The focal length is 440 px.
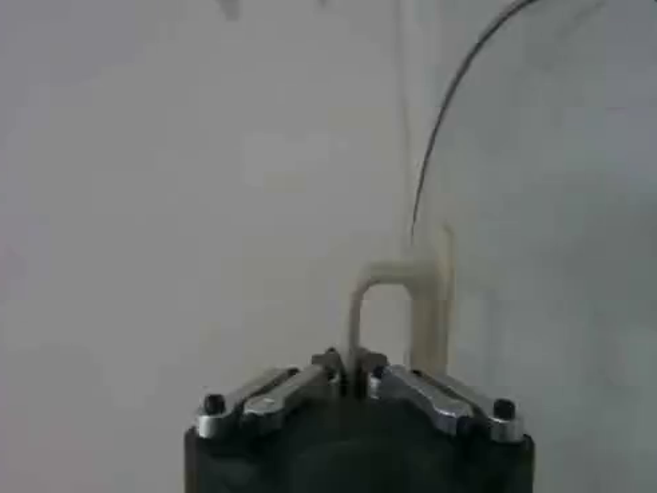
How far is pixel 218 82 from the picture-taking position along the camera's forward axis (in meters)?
0.512

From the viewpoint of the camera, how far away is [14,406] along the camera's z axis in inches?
22.01

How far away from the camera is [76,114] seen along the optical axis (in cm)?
52.1

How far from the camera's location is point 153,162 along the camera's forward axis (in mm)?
525

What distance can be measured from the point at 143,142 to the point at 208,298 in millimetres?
201

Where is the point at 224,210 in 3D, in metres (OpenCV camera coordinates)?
(-0.123, -0.042, 0.521)

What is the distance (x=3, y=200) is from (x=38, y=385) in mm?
236

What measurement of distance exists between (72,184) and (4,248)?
11.8 centimetres

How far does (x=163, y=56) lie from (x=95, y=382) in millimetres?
409

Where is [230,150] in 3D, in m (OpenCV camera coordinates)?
(-0.114, -0.112, 0.515)

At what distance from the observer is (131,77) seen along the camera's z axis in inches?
20.43

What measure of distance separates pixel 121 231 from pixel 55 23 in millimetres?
251

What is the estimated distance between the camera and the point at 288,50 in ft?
1.638

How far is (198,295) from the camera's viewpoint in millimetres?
532

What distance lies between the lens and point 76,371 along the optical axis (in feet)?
1.814

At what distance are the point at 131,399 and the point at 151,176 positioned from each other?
27.9 centimetres

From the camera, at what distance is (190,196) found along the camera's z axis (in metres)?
0.524

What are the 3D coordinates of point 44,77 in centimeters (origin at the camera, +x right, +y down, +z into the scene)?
(-33.5, -20.0, 51.4)
